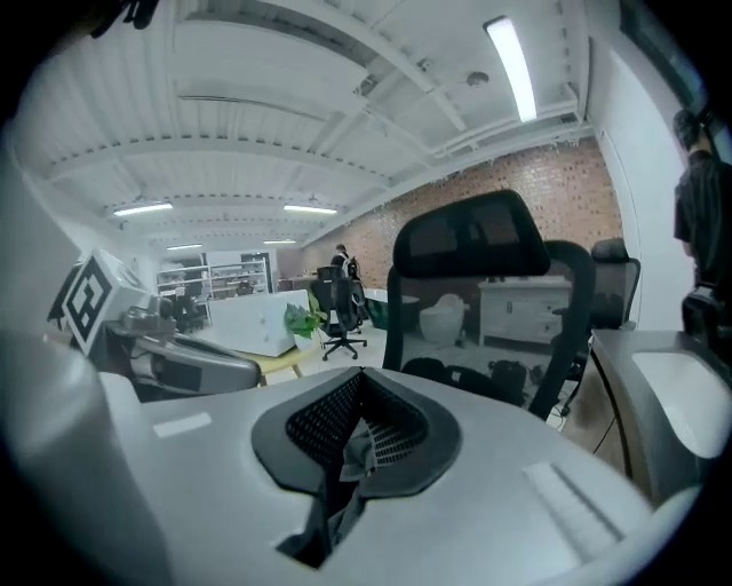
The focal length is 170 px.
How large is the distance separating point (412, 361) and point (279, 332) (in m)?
0.545

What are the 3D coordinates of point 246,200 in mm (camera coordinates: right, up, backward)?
(-2518, 1815, -2989)

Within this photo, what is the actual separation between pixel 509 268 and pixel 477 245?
77mm

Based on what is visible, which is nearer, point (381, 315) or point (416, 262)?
point (416, 262)

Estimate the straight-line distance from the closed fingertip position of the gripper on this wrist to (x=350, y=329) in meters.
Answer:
1.999

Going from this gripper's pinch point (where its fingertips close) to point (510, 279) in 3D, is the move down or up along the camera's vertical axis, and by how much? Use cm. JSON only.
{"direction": "up", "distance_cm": 6.6}

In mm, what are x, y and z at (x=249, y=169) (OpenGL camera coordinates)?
(-1883, 1898, -2166)

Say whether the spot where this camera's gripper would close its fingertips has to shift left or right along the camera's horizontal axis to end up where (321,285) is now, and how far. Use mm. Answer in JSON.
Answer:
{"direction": "left", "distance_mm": 492}

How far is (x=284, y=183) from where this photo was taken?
2832mm

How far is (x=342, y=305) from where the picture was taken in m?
1.985

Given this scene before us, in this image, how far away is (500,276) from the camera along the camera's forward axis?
0.282 m

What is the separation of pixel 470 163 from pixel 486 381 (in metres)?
2.838

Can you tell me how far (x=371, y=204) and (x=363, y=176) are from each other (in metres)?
0.827

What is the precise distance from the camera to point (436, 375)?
15.02 inches

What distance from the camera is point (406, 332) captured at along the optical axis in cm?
46.5

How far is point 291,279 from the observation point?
3432mm

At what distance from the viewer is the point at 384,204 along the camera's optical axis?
10.927 ft

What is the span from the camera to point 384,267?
139.88 inches

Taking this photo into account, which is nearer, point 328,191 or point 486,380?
point 486,380

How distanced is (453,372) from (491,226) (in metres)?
0.322

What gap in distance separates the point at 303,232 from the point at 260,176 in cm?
219.7

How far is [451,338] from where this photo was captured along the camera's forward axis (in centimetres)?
36.7

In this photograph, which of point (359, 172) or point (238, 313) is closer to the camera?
point (238, 313)

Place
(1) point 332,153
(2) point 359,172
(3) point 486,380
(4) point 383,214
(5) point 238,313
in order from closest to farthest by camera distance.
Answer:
(3) point 486,380 → (5) point 238,313 → (1) point 332,153 → (2) point 359,172 → (4) point 383,214

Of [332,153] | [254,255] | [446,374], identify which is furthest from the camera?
[254,255]

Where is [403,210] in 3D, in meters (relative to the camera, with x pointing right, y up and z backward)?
(0.688, 1.433, -3.022)

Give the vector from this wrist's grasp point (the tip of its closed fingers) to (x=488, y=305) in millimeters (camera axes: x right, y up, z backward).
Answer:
(255, 17, -199)
